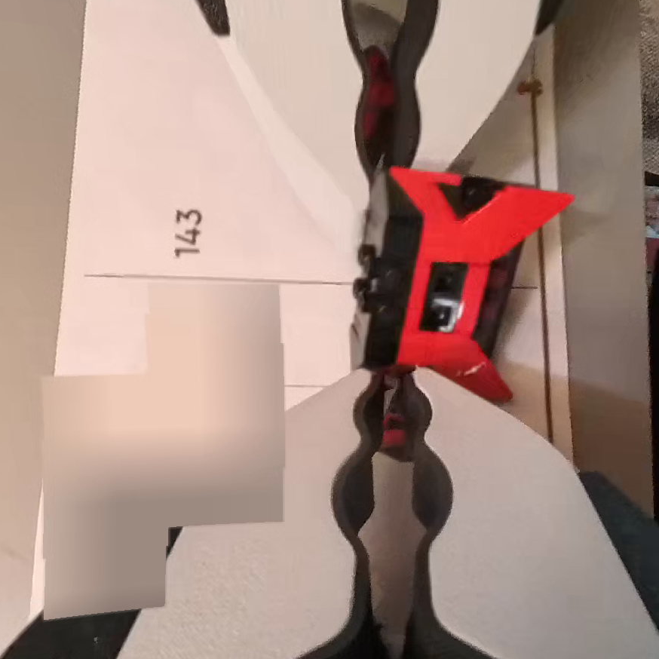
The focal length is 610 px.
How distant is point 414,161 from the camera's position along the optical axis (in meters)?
0.136

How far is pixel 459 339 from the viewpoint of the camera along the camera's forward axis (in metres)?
0.137

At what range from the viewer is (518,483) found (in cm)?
8.8

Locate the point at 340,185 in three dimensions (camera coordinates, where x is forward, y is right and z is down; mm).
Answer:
(136, 3, -29)

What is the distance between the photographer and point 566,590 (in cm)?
6.9

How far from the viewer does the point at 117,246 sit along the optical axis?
6.45 inches

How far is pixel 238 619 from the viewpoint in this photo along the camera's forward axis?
0.230 feet

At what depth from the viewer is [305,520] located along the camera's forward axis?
8.5 centimetres

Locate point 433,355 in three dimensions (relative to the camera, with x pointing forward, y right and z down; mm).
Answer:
(139, 25, 7)

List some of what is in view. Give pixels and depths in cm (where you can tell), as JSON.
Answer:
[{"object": "open instruction booklet", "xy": [171, 133], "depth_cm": 17.4}, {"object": "small red brick", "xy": [394, 418]}]

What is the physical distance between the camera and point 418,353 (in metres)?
0.138
